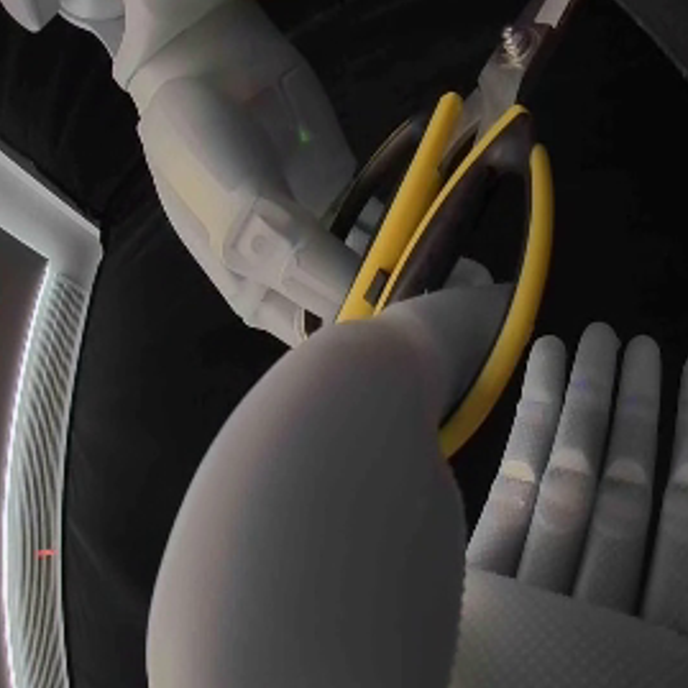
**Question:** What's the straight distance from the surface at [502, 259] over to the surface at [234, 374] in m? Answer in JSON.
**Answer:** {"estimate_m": 0.483}

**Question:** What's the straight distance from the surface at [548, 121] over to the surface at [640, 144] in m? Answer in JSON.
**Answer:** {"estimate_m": 0.156}

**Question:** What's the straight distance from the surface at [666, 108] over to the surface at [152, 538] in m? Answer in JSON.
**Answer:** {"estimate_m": 1.183}

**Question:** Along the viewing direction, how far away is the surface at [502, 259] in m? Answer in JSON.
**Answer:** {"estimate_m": 0.453}

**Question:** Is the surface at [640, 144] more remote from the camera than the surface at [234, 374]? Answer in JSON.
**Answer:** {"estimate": false}

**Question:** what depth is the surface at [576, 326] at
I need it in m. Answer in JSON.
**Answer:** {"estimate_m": 0.367}

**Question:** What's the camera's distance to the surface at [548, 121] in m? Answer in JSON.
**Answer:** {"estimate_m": 0.479}

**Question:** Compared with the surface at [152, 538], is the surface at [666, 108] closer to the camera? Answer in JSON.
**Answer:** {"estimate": true}

